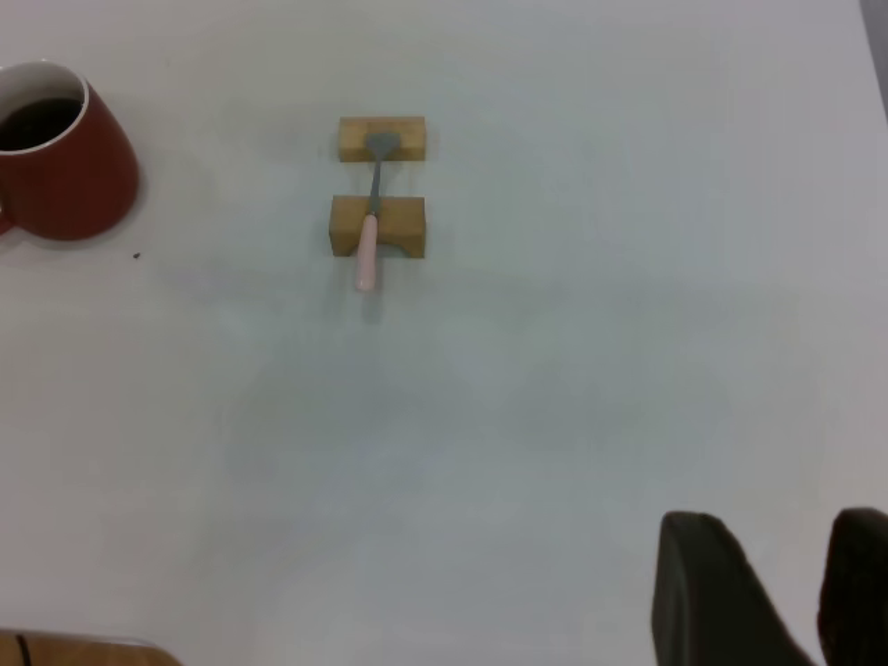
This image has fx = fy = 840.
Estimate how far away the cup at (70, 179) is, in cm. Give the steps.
True size ≈ 10.8 cm
Opposite edges: (70, 70), (70, 240)
Size in pixels = 240 - 70 = 170 px
Depth = focal length * true size / size in pixels = 840 * 10.8 / 170 = 53.4 cm
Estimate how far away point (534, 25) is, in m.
0.67
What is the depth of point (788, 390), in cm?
51.8
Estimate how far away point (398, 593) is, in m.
0.46
